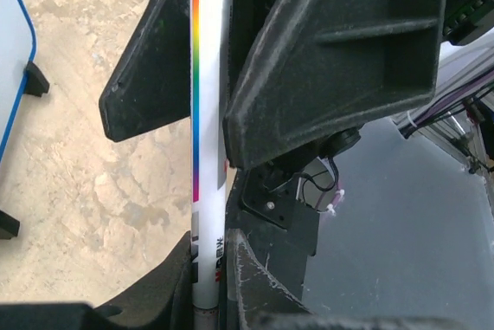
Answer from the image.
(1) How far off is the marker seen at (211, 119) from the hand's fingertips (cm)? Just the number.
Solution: 6.4
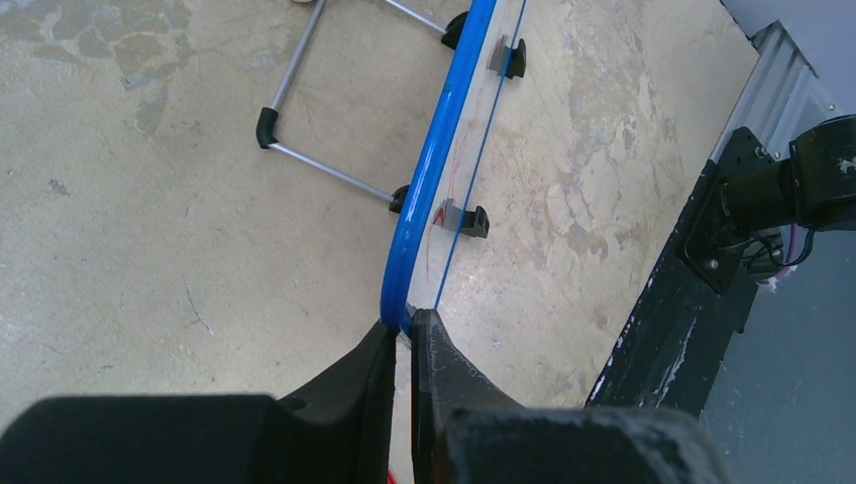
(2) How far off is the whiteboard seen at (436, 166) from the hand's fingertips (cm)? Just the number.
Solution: 6.9
